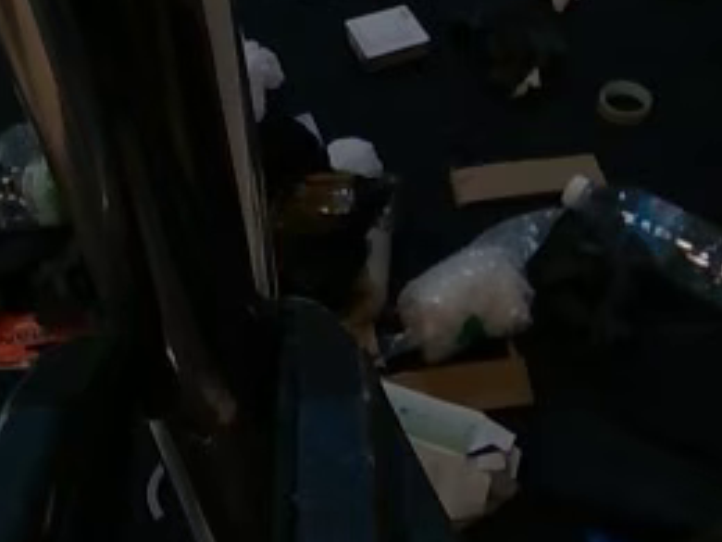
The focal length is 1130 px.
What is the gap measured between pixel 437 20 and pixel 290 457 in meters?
1.07

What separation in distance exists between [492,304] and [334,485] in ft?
2.49

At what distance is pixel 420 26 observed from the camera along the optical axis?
3.576ft

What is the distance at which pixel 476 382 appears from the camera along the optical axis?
33.14 inches

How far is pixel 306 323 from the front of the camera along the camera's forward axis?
0.320 feet

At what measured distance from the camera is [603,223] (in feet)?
2.88

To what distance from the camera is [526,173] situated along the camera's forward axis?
0.98 metres

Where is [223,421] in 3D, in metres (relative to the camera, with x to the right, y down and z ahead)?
(-0.012, 0.013, 0.101)

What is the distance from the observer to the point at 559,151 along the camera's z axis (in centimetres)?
99.6

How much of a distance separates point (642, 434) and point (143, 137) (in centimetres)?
78.3

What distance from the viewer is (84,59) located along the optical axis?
0.07 metres

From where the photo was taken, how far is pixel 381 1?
1.14m

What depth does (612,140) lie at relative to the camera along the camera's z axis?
1.00 meters

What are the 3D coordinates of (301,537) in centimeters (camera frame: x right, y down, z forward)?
(-0.4, 1.7, 7.2)

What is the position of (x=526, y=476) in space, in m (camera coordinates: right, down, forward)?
(0.113, 0.142, 0.795)
